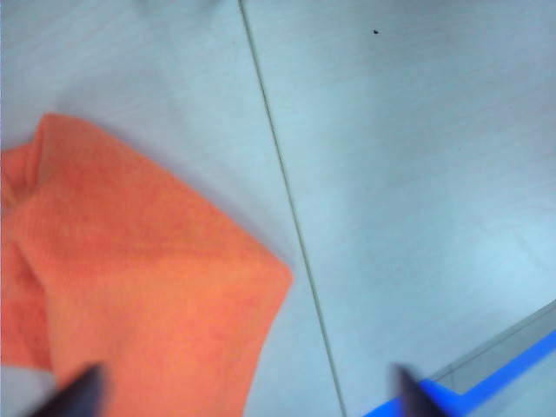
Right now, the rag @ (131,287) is 160 mm from the gripper tips.
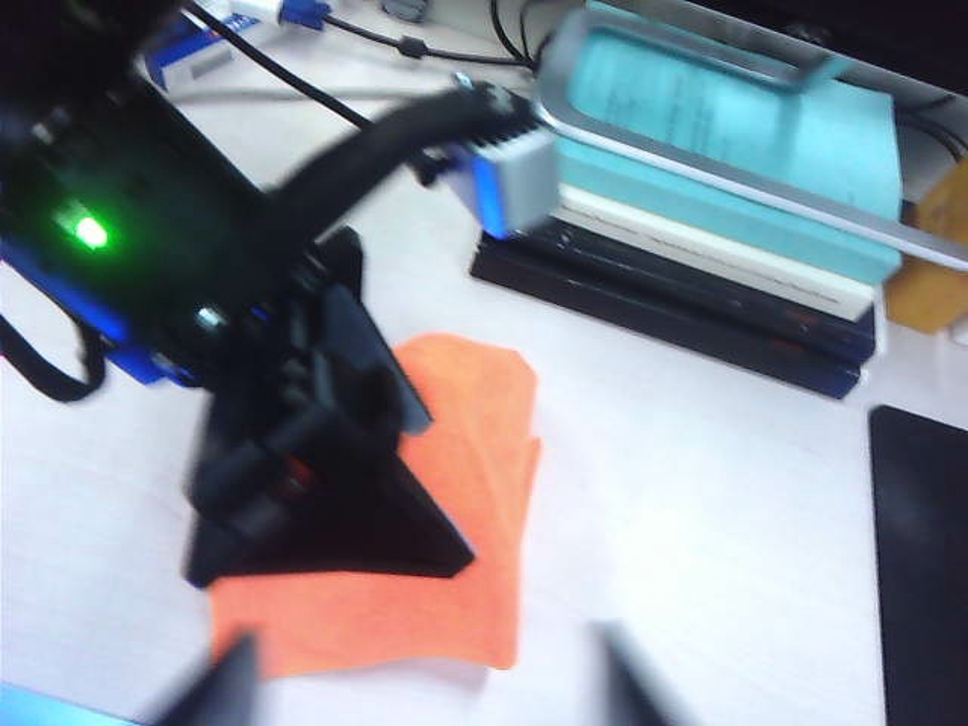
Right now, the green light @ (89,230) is 128 mm from the gripper tips.
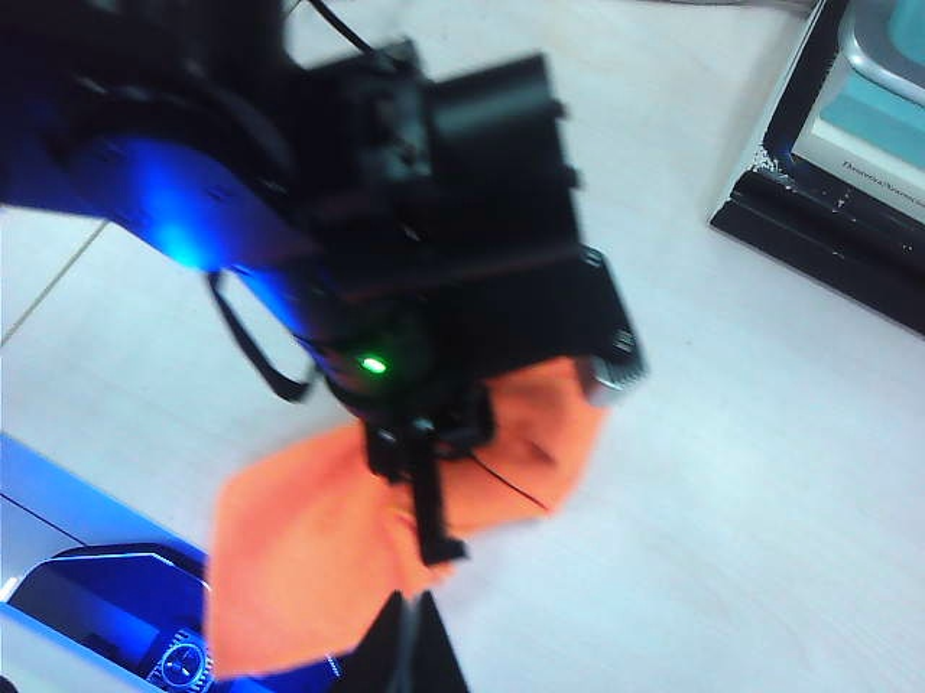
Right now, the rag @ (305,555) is 270 mm from the gripper tips.
